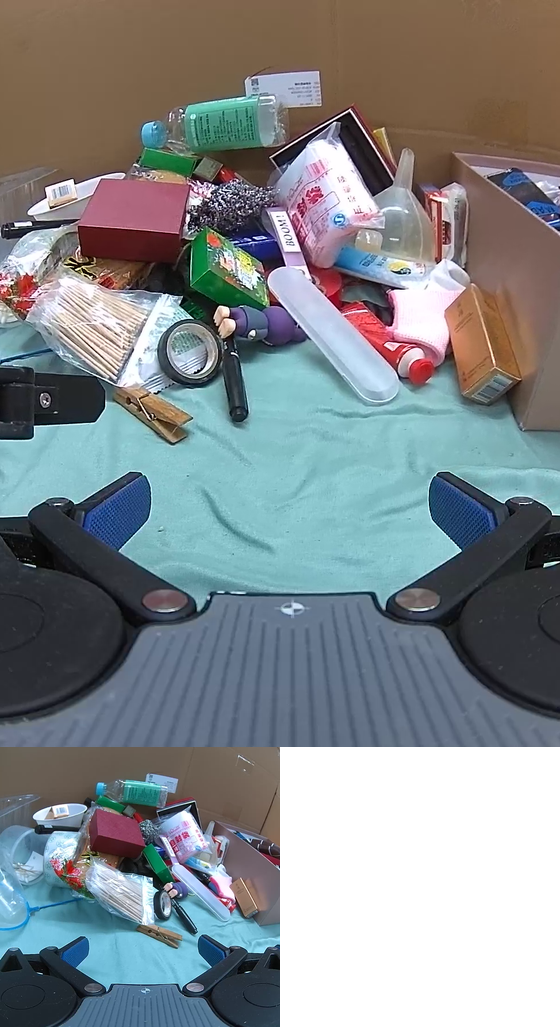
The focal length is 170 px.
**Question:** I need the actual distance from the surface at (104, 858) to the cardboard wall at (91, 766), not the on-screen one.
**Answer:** 26.2 cm

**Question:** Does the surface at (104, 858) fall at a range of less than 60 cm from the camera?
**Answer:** yes

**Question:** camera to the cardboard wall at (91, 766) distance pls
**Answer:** 32.7 cm

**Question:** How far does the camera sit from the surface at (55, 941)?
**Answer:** 18.5 cm

